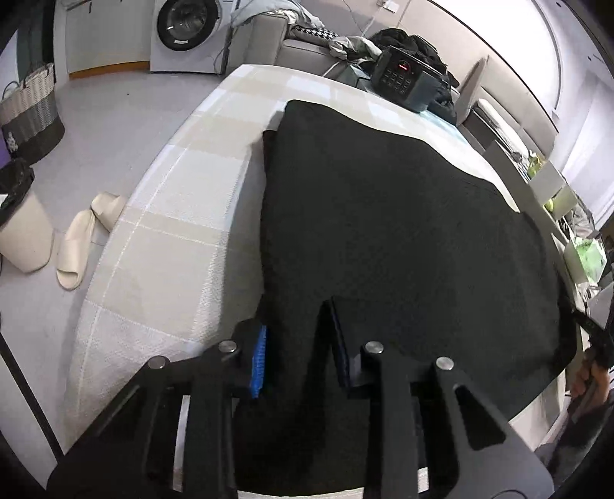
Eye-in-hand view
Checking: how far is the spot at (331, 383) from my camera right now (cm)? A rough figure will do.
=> 9 cm.
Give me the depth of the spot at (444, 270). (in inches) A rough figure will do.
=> 6 in.
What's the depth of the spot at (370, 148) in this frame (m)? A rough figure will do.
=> 0.23 m.
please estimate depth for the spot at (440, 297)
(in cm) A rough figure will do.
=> 14 cm.
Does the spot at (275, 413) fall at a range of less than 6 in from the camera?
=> Yes.
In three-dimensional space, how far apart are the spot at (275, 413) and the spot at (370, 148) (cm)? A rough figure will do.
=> 24 cm.
